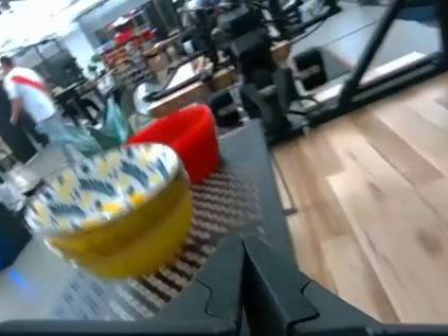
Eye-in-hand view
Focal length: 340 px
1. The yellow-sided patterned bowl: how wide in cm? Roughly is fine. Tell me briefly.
Just about 11 cm.
